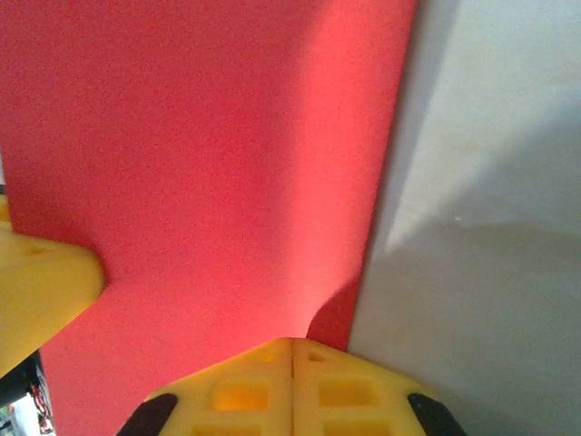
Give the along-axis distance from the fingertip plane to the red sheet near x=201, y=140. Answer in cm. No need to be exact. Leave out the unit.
2
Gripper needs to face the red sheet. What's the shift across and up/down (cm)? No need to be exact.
2 to the left / 5 up
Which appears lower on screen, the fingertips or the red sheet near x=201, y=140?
the fingertips
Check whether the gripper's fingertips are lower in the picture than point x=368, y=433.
no
